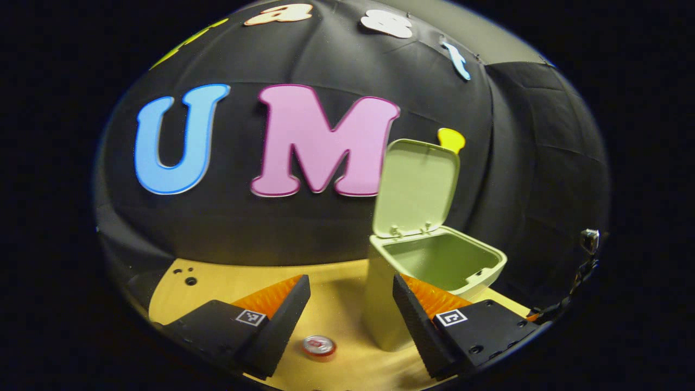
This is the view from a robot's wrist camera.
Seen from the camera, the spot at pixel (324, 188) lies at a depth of 17 inches.
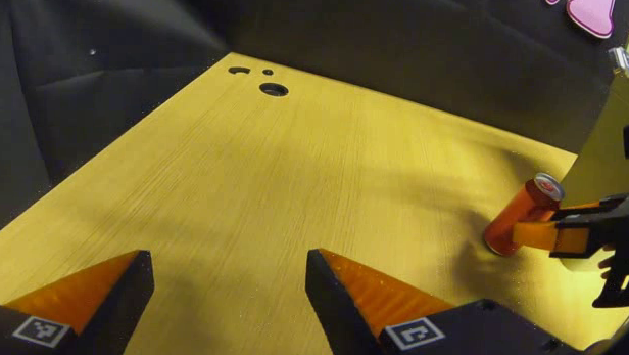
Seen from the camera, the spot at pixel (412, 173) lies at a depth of 20 inches.
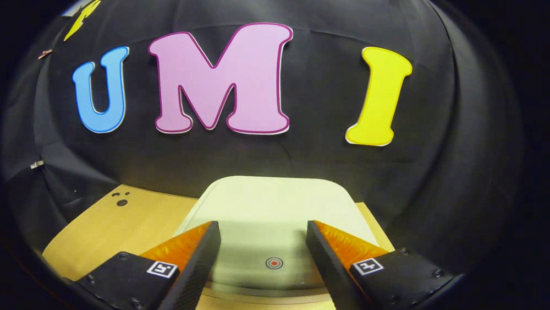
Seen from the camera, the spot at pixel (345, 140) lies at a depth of 17 inches.
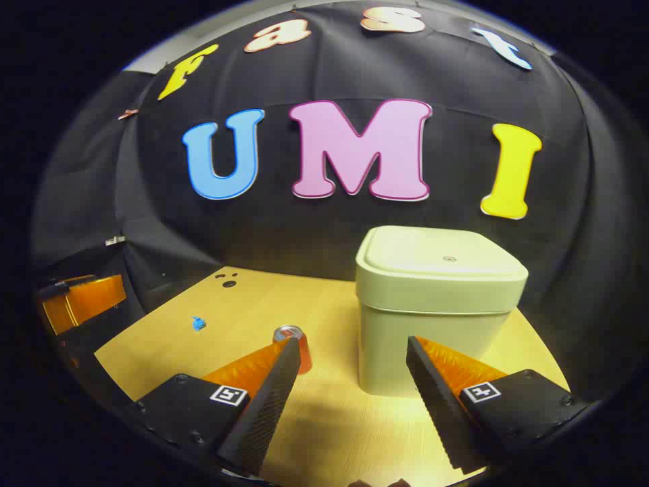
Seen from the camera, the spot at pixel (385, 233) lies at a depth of 12 inches.
